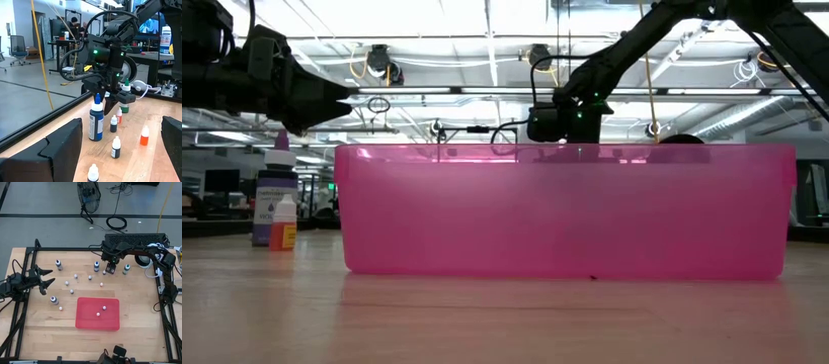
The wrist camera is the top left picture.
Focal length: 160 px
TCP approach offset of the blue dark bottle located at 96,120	0.242 m
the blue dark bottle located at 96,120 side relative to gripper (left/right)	left
